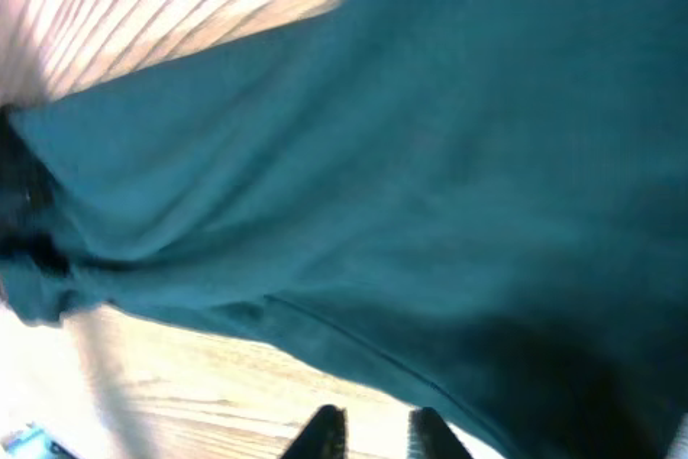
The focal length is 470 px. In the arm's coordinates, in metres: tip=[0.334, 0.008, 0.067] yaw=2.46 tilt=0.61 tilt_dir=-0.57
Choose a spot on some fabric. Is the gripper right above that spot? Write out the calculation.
Fabric: at (490, 197)
Going straight down, the gripper lands at: (514, 275)
Gap right in the image ≈ -0.010 m
Gap up in the image ≈ 0.025 m
Image right, in the arm's axes = (cos(yaw), sin(yaw)) = (cos(2.46), sin(2.46)) = (-0.777, 0.630)
Image up, in the arm's axes = (-sin(yaw), cos(yaw)) = (-0.630, -0.777)
Move = gap right · image right + gap up · image up = -0.010 · (-0.777, 0.630) + 0.025 · (-0.630, -0.777) = (-0.008, -0.026) m
Goal = tip + move = (0.334, 0.008) + (-0.008, -0.026) = (0.326, -0.018) m
Length of the move = √((-0.008)² + (-0.026)²) = 0.027 m
Lined up (within 0.02 m)? 0.027 ≥ 0.02, so no
